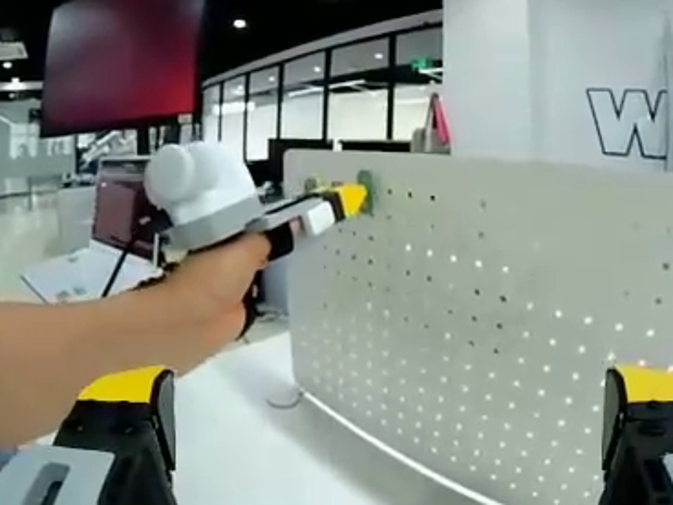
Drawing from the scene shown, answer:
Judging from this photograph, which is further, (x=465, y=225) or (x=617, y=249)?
(x=465, y=225)

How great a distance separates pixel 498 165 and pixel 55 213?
13.334 feet

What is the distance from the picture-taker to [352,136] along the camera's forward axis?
4396mm

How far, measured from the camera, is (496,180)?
28.3 centimetres

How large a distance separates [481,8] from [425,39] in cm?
128.8

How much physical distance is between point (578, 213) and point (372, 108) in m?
4.19

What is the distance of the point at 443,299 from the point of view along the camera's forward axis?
0.35 meters

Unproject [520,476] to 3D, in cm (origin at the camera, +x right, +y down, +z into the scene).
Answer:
(17.2, 23.6, 31.2)

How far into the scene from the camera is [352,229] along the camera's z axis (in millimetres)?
425

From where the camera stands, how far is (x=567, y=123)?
218.6cm

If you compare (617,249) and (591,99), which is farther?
(591,99)

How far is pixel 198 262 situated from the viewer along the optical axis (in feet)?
0.86

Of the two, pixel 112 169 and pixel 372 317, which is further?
pixel 112 169

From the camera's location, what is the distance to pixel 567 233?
24.7cm

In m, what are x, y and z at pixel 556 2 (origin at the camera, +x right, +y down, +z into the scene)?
(1.543, -1.753, 1.994)

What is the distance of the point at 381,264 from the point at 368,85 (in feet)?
13.64

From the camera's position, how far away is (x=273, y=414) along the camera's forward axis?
0.54m
